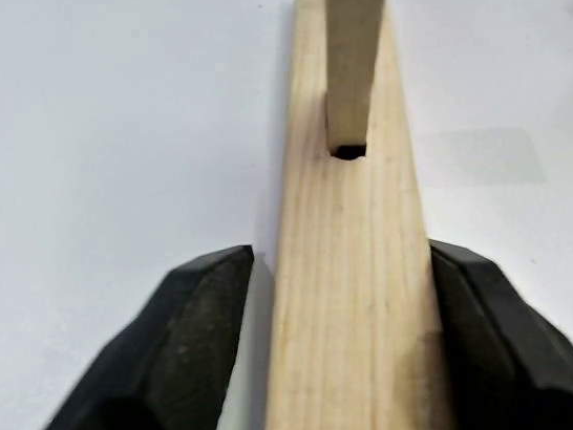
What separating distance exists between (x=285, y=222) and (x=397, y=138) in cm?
4.4

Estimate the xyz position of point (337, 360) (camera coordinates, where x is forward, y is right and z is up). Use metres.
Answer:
(0.069, 0.011, -0.033)

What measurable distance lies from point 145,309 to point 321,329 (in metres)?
0.038

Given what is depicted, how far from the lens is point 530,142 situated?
135 mm

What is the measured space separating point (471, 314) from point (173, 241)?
3.87 inches

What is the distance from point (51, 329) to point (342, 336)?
0.097 m

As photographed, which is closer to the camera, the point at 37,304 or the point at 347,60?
the point at 347,60

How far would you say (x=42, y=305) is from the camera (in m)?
0.112

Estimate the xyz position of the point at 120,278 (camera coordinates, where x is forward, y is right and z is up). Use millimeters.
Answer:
(114, -58, -22)

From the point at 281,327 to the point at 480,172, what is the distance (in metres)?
0.105

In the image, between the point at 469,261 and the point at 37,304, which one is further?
the point at 37,304

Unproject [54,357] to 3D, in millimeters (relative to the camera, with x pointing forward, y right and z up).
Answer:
(102, -73, -45)

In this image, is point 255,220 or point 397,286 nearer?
point 397,286

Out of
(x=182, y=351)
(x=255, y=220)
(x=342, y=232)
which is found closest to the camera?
(x=182, y=351)

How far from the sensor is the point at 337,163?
0.095 metres

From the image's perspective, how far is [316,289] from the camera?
7.7cm

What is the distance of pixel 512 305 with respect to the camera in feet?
0.185

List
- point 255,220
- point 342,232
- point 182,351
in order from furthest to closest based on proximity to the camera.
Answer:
point 255,220 → point 342,232 → point 182,351

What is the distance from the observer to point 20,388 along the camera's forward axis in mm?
99

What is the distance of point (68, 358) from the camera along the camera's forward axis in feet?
0.334

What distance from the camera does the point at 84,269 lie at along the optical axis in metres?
0.117

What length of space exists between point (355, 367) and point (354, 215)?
39 mm

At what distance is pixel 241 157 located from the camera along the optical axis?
137 millimetres
